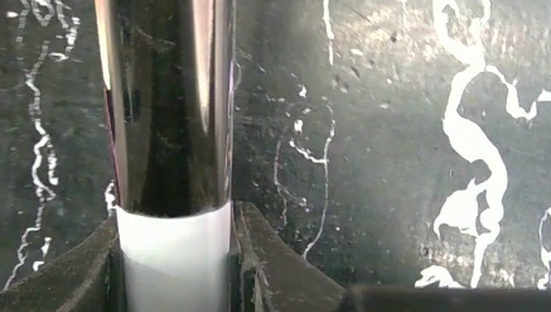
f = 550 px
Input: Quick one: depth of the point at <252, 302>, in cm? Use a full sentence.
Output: The range from the camera to the point at <252, 302> is 7.9 cm.
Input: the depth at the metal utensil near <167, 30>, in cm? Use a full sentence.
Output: Along the camera's viewing axis, the metal utensil near <167, 30> is 8.2 cm out.
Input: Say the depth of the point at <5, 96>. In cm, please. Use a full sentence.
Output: From the lens, the point at <5, 96> is about 23.4 cm away.
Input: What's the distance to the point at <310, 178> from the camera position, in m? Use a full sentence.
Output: The point at <310, 178> appears at a camera distance of 0.221 m.
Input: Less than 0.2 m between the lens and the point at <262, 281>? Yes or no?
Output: yes
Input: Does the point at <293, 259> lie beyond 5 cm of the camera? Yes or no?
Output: yes
